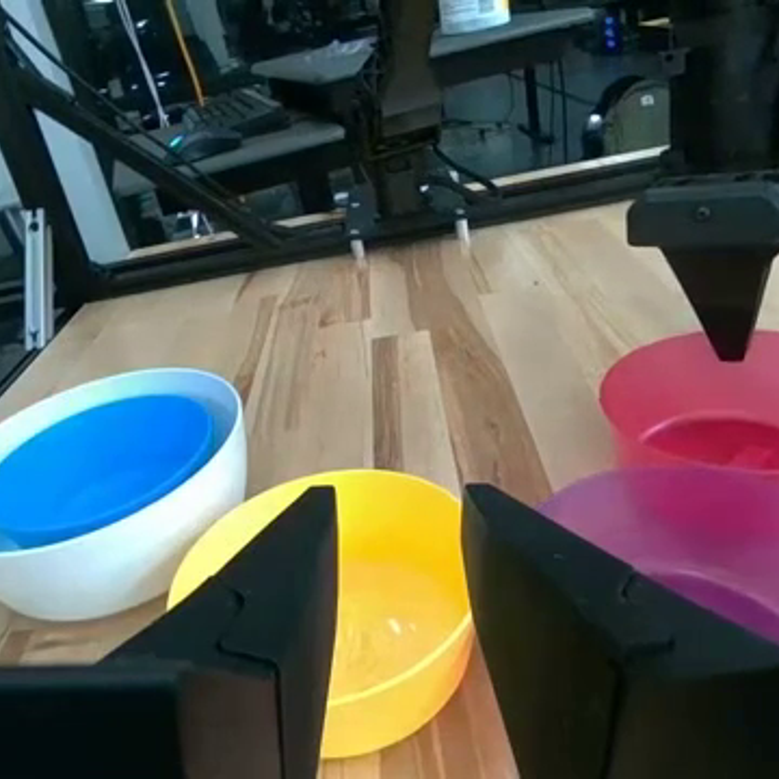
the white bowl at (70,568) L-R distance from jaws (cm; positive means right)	-12.3
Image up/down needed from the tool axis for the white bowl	down
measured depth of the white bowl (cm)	29.2
